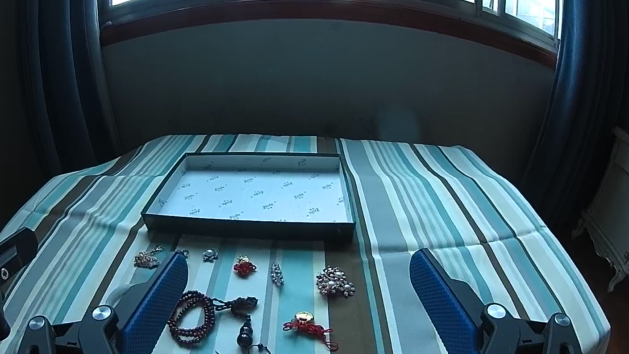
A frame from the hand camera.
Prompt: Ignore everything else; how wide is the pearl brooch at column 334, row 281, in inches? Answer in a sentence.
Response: The estimated width of the pearl brooch at column 334, row 281 is 1.6 in.

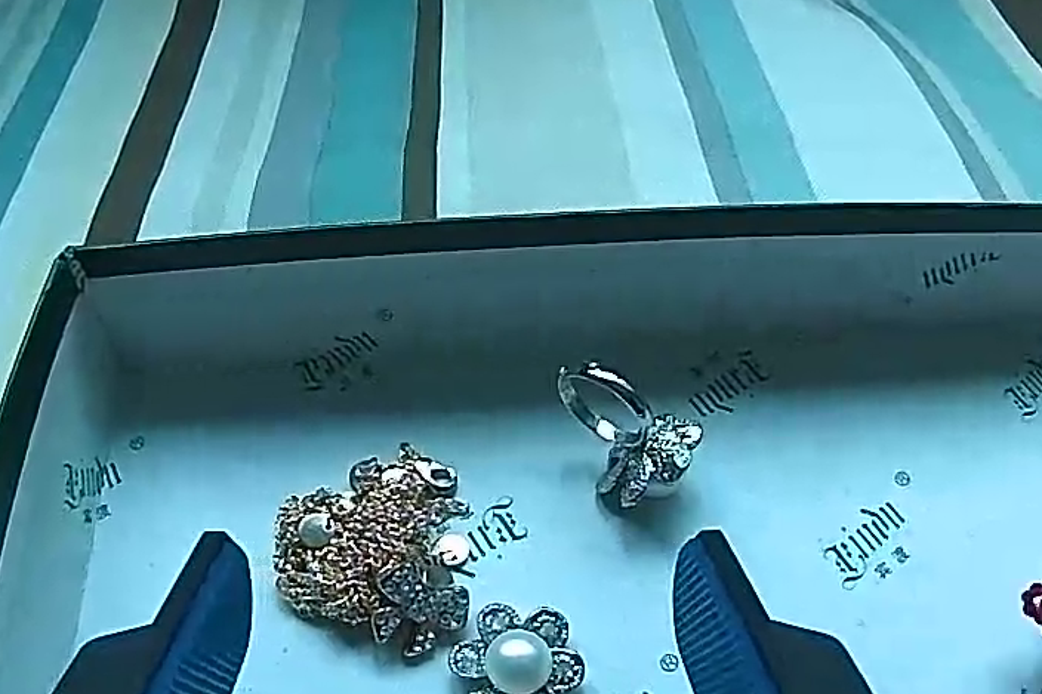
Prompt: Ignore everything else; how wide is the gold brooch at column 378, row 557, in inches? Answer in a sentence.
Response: The estimated width of the gold brooch at column 378, row 557 is 1.4 in.

